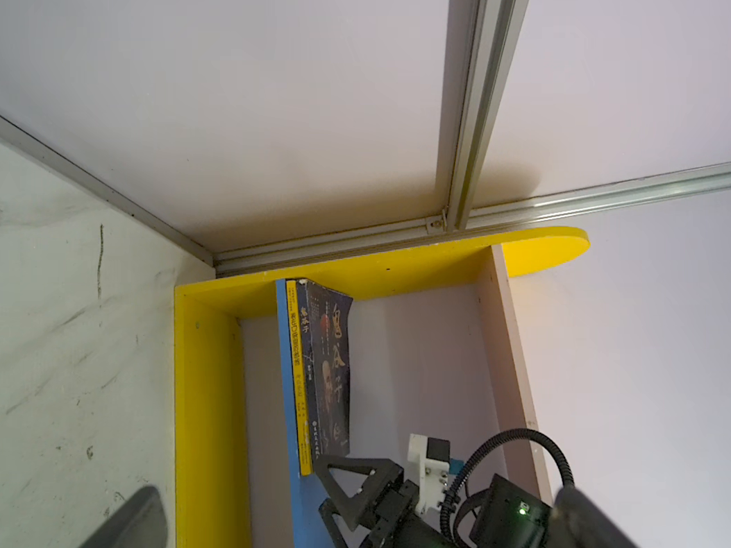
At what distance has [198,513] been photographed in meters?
0.569

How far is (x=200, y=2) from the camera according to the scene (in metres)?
0.301

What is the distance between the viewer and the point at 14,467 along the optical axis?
337 mm

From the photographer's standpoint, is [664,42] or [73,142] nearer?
[664,42]

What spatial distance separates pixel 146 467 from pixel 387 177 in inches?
16.02

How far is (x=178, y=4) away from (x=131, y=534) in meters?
0.313

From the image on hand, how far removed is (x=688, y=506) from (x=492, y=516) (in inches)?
16.47

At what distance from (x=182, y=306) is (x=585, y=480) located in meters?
0.598

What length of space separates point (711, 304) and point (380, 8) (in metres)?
0.664

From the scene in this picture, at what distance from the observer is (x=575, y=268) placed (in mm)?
734

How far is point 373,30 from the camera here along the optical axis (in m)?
0.344

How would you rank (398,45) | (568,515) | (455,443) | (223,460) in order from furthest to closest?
(455,443)
(223,460)
(398,45)
(568,515)

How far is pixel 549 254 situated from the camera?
64.2cm

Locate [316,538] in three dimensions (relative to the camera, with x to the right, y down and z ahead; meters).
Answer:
(-0.057, 0.288, 0.564)

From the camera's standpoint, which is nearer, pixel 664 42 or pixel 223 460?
pixel 664 42

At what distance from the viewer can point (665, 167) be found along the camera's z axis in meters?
0.685

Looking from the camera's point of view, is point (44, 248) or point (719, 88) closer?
point (44, 248)

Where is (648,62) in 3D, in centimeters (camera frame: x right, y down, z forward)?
(26.3, -18.5, 42.6)

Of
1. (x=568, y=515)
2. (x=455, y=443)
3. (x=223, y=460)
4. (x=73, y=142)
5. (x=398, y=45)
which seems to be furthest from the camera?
(x=455, y=443)

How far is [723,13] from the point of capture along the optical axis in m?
0.374

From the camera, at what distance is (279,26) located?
1.077 ft

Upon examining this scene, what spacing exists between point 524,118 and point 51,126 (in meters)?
0.457

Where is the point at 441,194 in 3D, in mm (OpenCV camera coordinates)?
(108, -109, 670)
